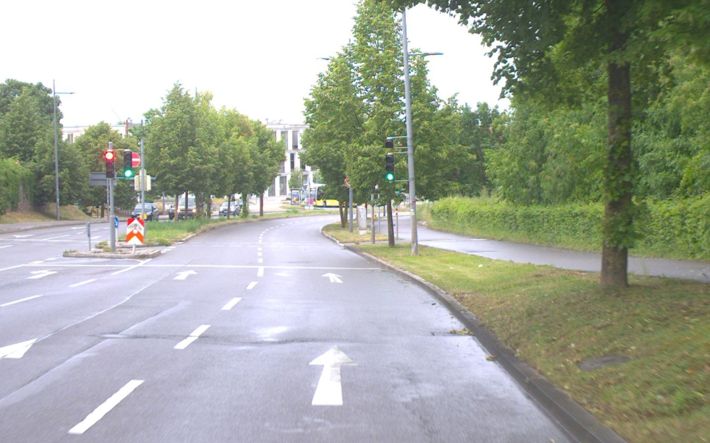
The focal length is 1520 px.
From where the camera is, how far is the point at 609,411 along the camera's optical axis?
10850 millimetres

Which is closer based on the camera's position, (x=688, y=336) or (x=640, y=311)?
(x=688, y=336)

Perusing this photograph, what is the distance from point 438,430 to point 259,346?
6.31m

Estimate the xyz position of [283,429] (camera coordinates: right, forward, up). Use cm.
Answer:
(-51, 1071, -145)

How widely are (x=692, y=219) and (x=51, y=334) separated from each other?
19.4m

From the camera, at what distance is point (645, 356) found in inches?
496

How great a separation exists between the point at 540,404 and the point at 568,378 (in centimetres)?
44

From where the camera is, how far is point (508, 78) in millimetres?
17179

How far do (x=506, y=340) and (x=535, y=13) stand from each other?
12.3 feet

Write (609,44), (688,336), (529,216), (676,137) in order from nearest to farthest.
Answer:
1. (688,336)
2. (609,44)
3. (676,137)
4. (529,216)

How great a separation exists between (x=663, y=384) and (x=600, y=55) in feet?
17.9

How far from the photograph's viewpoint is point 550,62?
1723 cm

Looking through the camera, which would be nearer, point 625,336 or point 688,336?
point 688,336

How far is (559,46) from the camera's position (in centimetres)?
1577

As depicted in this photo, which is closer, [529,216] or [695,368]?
[695,368]

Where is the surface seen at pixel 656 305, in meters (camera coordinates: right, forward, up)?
(2.95, 14.91, -0.82)

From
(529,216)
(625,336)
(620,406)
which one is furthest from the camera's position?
(529,216)

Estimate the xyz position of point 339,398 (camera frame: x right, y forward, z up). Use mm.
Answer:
(-128, 12252, -1424)

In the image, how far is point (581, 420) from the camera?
10502 millimetres

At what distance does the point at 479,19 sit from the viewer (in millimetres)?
18479

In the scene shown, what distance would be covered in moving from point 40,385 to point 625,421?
5052mm

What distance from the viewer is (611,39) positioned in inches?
623

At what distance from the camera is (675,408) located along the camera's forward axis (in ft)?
35.1
